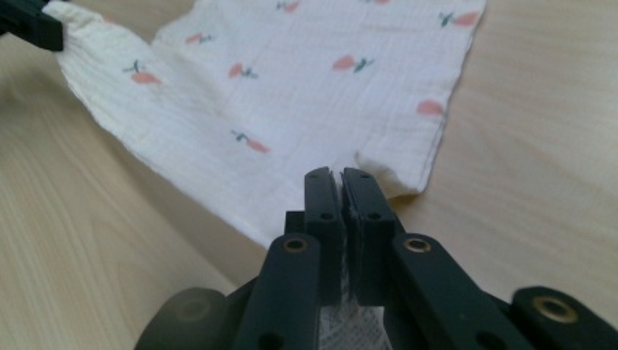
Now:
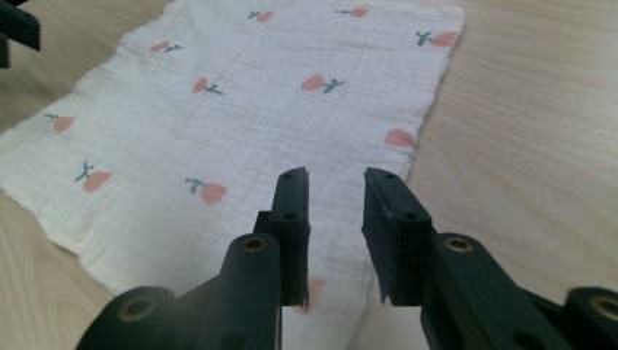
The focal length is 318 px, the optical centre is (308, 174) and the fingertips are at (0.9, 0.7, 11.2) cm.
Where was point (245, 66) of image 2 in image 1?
[277, 51]
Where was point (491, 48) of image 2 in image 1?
[514, 27]
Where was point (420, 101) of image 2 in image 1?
[448, 75]
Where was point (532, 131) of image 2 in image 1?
[560, 103]
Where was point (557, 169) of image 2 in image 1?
[586, 137]
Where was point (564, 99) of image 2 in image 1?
[591, 73]
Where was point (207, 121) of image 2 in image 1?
[245, 102]
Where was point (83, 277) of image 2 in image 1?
[139, 241]
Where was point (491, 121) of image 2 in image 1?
[518, 93]
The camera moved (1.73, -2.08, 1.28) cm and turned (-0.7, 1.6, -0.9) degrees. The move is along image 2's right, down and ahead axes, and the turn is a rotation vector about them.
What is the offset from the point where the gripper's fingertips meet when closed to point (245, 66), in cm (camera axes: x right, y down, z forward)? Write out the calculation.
In image 1: (277, 51)
Lens distortion: small
Without the rotation = (277, 51) rotated by (0.7, -1.6, 0.9) degrees = (270, 46)
Shift in x = 270 - 245 = 25 px
Pixels from centre = 270 - 308 = -38 px
Depth = (focal length * move right - pixels from centre * move ahead) / shift = (318 * 1.73 - (-38) * 1.28) / 25 = (550.14 - (-48.64)) / 25 = 598.78 / 25 = 24.0 cm
Right of the camera = (x - centre x) * depth / focal length = (245 - 308) * 24.0 / 318 = -4.8 cm
Down from the camera = (y - centre y) * depth / focal length = (66 - 174) * 24.0 / 318 = -8.2 cm
Offset = (right, down, depth) - fingertips = (-4.8, -8.2, 24.0) - (0.9, 0.7, 11.2) = (-5.7, -8.9, 12.8) cm
Between the fingers? no
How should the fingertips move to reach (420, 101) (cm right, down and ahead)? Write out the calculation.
In image 1: (448, 75)
Lens distortion: small
Without the rotation = (448, 75) rotated by (0.7, -1.6, 0.9) degrees = (440, 74)
Shift in y = 74 - 101 = -27 px
Pixels from centre = 74 - 174 = -100 px
Depth = (focal length * move down - pixels from centre * move ahead) / shift = (318 * (-2.08) - (-100) * 1.28) / (-27) = (-661.44 - (-128)) / (-27) = -533.44 / (-27) = 19.8 cm
Right of the camera = (x - centre x) * depth / focal length = (420 - 308) * 19.8 / 318 = 7.0 cm
Down from the camera = (y - centre y) * depth / focal length = (101 - 174) * 19.8 / 318 = -4.5 cm
Offset = (right, down, depth) - fingertips = (7.0, -4.5, 19.8) - (0.9, 0.7, 11.2) = (6.1, -5.2, 8.6) cm
Between the fingers? no
